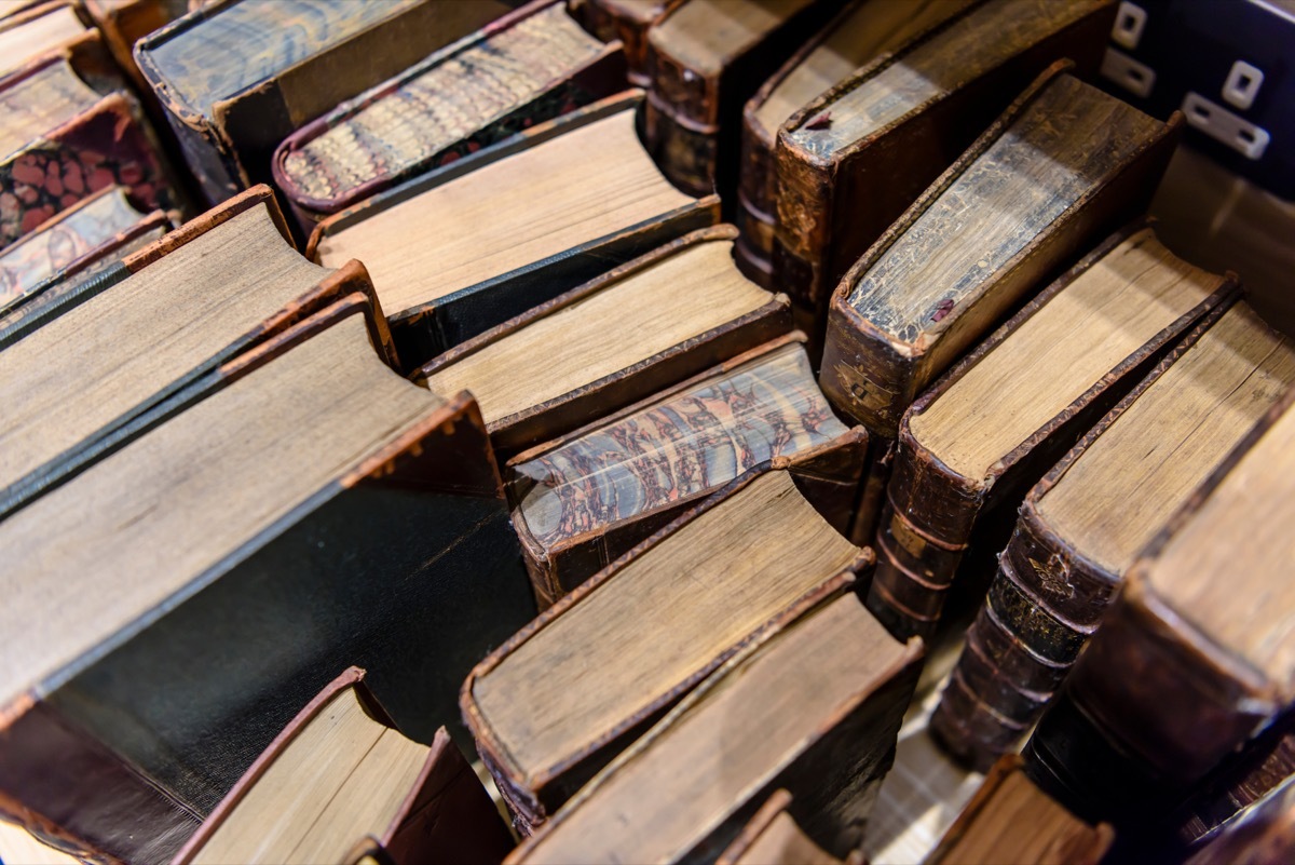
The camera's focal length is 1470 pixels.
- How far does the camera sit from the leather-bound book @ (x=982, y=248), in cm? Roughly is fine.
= 52
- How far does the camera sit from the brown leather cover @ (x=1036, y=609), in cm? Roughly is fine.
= 50
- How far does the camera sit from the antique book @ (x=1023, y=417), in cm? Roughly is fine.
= 50
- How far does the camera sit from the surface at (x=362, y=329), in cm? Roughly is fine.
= 49
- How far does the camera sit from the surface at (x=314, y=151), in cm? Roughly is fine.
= 59
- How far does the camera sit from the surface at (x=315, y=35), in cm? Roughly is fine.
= 60
